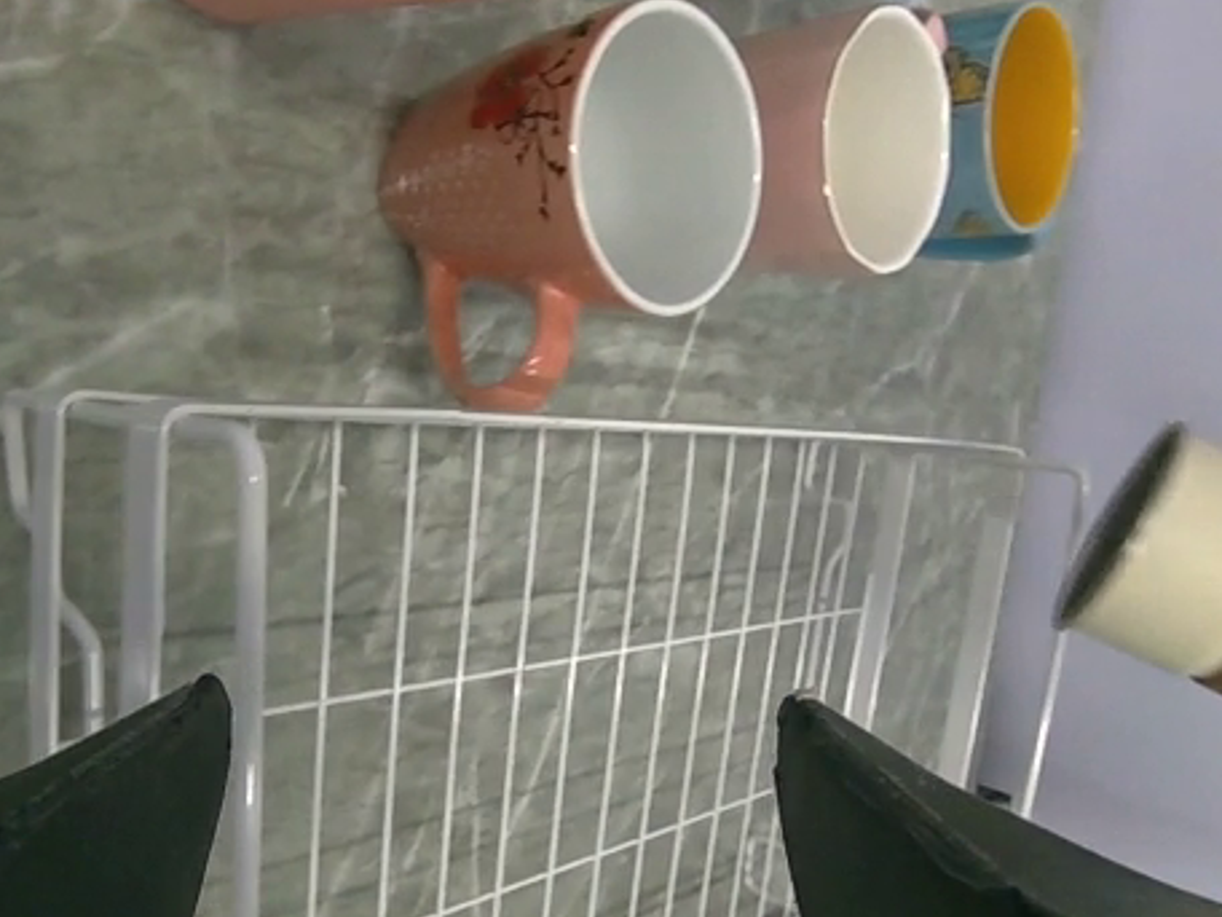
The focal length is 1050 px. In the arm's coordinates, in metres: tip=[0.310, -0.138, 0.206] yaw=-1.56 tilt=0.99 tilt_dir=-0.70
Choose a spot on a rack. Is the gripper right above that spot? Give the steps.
Rack: at (507, 642)
Going straight down, the gripper lands at: (20, 547)
Gap right in the image ≈ 0.182 m
Gap up in the image ≈ -0.058 m
Image right, in the arm's axes = (cos(yaw), sin(yaw)) = (cos(-1.56), sin(-1.56)) = (0.011, -1.000)
Image up, in the arm's axes = (-sin(yaw), cos(yaw)) = (1.000, 0.011)
Move = gap right × image right + gap up × image up = 0.182 × (0.011, -1.000) + (-0.058) × (1.000, 0.011) = (-0.056, -0.183) m
New position = tip + move = (0.310, -0.138) + (-0.056, -0.183) = (0.254, -0.321) m
Length of the move = √((-0.056)² + (-0.183)²) = 0.191 m
Lined up (within 0.02 m)? 0.191 ≥ 0.02, so no
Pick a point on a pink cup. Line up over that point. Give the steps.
Pink cup: at (883, 159)
Going straight down, the gripper lands at: (20, 547)
Gap right in the image ≈ 0.267 m
Gap up in the image ≈ 0.125 m
Image right, in the arm's axes = (cos(yaw), sin(yaw)) = (cos(-1.56), sin(-1.56)) = (0.011, -1.000)
Image up, in the arm's axes = (-sin(yaw), cos(yaw)) = (1.000, 0.011)
Move = gap right × image right + gap up × image up = 0.267 × (0.011, -1.000) + 0.125 × (1.000, 0.011) = (0.128, -0.266) m
New position = tip + move = (0.310, -0.138) + (0.128, -0.266) = (0.438, -0.404) m
Length of the move = √(0.128² + (-0.266)²) = 0.295 m
Lined up before the move (within 0.02 m)? 0.295 ≥ 0.02, so no
